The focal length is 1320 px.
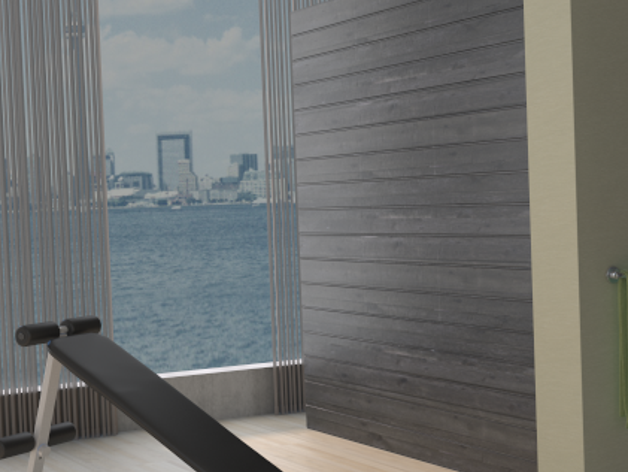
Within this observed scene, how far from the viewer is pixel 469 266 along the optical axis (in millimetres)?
5535

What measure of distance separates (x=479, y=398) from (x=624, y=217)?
1.99m

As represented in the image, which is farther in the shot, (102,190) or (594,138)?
(102,190)

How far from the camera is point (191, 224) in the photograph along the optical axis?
3609 centimetres

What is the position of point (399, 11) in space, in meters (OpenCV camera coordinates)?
(0.37, -0.99, 5.90)

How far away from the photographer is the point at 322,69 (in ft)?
21.4

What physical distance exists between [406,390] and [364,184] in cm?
99

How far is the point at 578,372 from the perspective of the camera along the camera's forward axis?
11.8ft

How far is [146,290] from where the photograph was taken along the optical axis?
119ft

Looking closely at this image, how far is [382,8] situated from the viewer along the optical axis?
6.02 meters

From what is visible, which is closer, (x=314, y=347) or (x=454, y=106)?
(x=454, y=106)

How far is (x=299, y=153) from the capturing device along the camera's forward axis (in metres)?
6.78

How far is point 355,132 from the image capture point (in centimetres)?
628

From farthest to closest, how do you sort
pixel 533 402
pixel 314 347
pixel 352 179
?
pixel 314 347
pixel 352 179
pixel 533 402

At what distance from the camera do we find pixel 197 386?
7.14m

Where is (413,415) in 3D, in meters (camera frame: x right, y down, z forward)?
(0.45, 0.81, 5.95)

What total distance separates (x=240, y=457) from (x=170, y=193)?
31494mm

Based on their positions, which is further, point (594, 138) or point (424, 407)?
point (424, 407)

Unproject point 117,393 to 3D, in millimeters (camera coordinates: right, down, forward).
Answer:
(-733, 586, 4891)

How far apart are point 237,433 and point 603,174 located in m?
3.55

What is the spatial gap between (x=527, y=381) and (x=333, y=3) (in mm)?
2193

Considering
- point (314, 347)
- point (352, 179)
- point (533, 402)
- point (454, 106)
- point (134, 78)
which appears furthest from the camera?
point (134, 78)

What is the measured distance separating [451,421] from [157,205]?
101 feet
